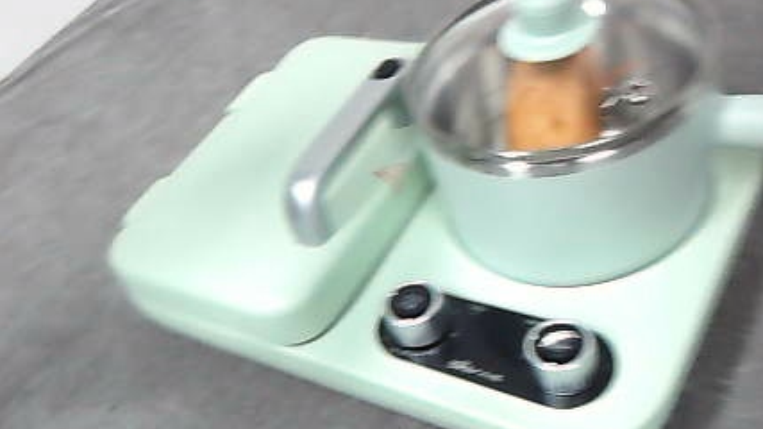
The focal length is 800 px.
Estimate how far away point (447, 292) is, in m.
0.457
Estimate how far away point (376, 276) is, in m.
0.480
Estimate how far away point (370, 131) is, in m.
0.491
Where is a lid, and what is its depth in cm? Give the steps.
Location: (556, 11)
Endpoints: (438, 145), (686, 0)
Size in pixels = sqrt((686 - 438)^2 + (145 - 0)^2) = 287 px
Physical size ≈ 15.1 cm
Depth = focal length * physical size / size in pixels = 800 * 15.1 / 287 = 42.1 cm
